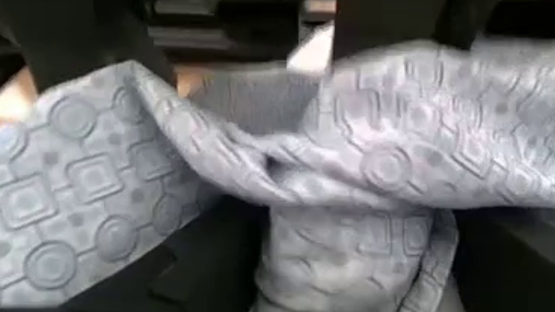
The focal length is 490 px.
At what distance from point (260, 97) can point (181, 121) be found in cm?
1.6

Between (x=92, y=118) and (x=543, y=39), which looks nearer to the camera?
(x=92, y=118)

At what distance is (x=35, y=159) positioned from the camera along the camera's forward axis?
0.08m

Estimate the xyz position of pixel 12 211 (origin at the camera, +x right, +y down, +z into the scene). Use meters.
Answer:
(-0.039, 0.008, 0.076)

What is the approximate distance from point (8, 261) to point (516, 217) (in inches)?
3.18

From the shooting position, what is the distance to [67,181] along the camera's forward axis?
0.261 ft

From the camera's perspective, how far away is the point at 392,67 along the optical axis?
0.07 meters

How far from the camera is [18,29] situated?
90mm

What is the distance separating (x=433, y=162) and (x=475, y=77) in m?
0.02

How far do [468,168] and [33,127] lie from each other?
0.220ft

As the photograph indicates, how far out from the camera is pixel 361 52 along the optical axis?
82mm

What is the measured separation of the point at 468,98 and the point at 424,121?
12 millimetres

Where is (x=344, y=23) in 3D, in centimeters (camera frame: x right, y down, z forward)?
(1.1, -2.2, 7.9)

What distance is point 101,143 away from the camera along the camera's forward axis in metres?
0.08

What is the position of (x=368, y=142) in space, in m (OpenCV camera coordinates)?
(0.013, -0.002, 0.070)

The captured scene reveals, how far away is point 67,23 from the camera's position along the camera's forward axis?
9.1 centimetres

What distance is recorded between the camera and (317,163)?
7.3 centimetres

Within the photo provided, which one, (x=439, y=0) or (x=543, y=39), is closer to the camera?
(x=439, y=0)

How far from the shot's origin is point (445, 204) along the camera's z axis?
0.07 metres
